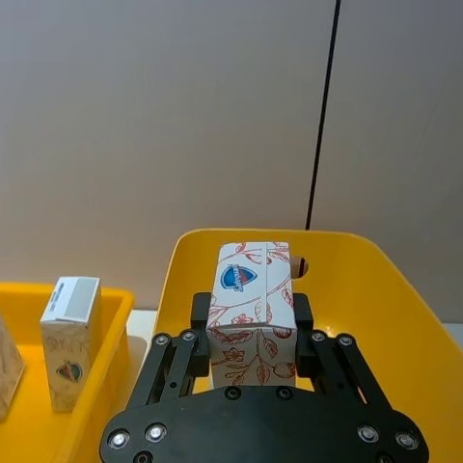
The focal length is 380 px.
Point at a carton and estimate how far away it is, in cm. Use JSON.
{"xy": [250, 325], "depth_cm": 14.9}
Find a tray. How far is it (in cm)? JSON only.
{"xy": [359, 294], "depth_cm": 40.0}
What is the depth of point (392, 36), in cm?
32.8
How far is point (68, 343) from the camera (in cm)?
28.8
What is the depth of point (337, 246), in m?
0.41
